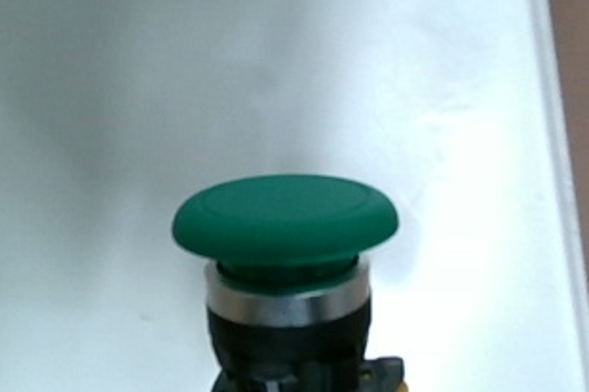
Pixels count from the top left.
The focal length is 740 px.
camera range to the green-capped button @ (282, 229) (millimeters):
129
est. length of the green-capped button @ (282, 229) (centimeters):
4.1
